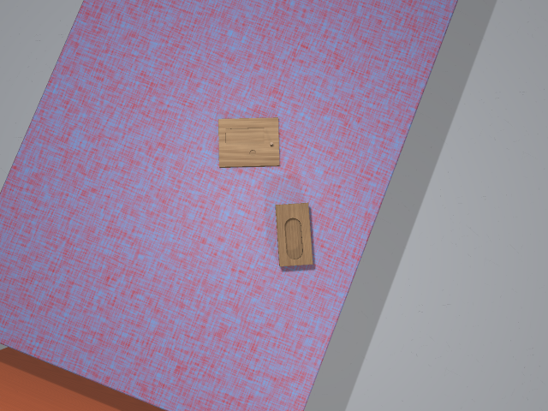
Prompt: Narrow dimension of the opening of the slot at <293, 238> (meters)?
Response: 0.023

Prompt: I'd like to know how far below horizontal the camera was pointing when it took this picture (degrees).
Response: 86

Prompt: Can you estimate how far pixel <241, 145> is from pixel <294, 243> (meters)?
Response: 0.165

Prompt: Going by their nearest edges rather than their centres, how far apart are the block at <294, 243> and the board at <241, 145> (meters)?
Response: 0.060

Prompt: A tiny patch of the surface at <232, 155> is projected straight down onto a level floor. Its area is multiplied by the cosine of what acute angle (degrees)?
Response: 0

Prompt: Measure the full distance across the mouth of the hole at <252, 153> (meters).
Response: 0.010

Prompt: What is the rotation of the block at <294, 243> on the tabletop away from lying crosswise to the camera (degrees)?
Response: 86

